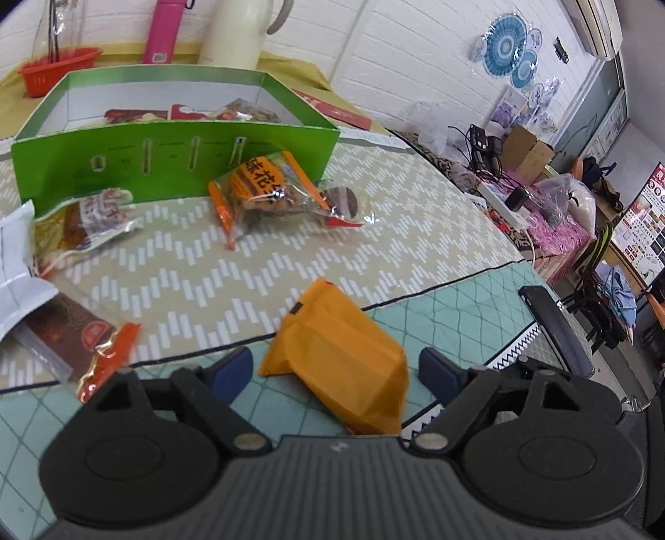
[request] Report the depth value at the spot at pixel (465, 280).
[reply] Measured from the camera, the spot at pixel (465, 280) is 0.297m away.
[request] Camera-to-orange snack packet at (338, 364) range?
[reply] The orange snack packet at (338, 364) is at a depth of 0.153m.
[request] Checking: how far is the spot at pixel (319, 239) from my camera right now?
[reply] The spot at pixel (319, 239) appears at a camera distance of 0.254m.
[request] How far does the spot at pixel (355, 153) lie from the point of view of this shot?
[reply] The spot at pixel (355, 153) sits 0.420m from the camera.
